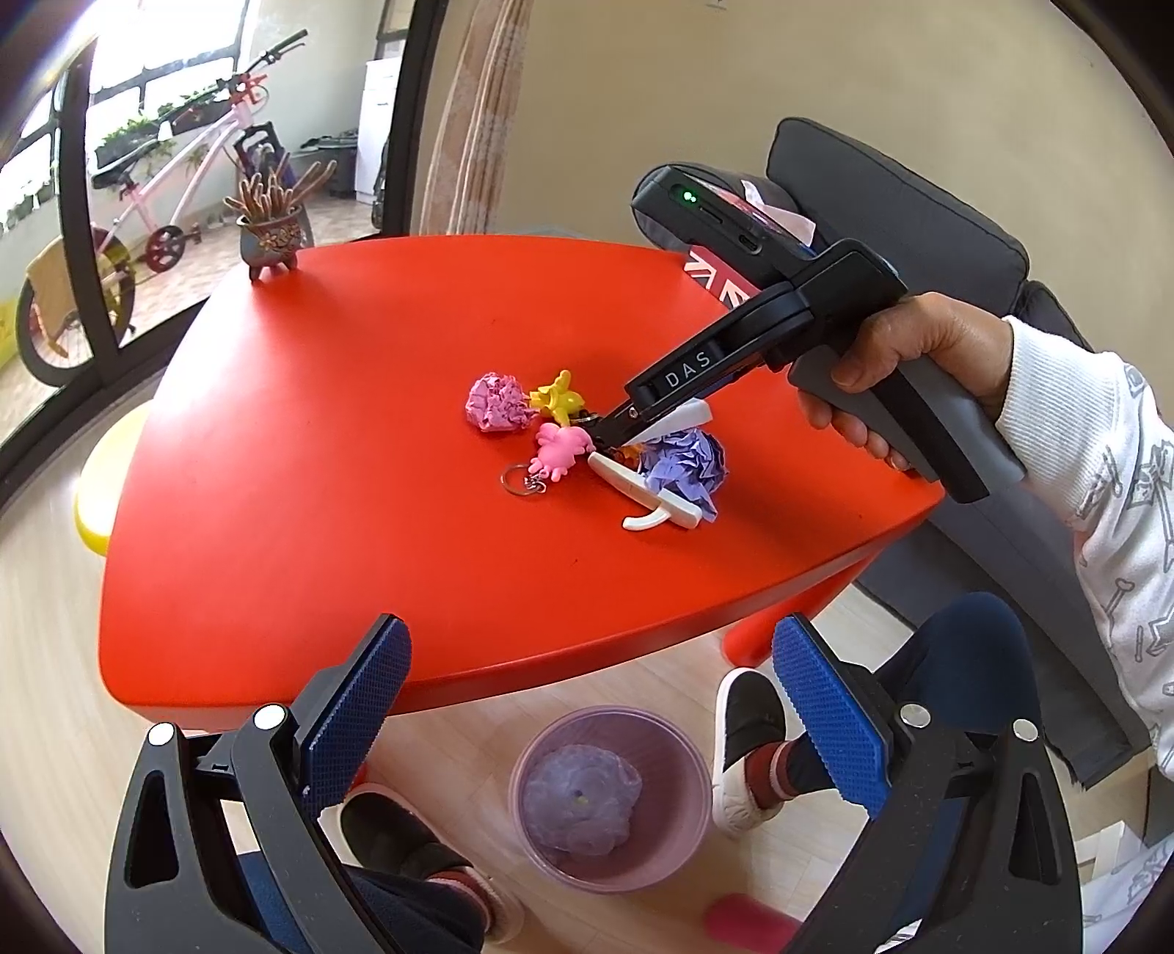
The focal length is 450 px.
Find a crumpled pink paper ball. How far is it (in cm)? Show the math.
Pixel: (495, 402)
Edges: (478, 379), (514, 432)
Apparent size = √((514 - 478)² + (432 - 379)²) = 64 px
Real size ≈ 4.0 cm
Distance from the camera = focal length · real size / apparent size = 450 · 4.0 / 64 = 28.1 cm
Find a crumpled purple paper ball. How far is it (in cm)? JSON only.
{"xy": [685, 463], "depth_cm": 24.7}
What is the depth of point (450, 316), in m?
0.363
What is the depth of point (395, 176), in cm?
113.5
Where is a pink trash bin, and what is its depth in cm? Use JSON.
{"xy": [609, 795], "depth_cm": 50.8}
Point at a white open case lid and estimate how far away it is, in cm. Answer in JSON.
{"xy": [646, 498], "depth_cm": 25.9}
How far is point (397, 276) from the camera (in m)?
0.396
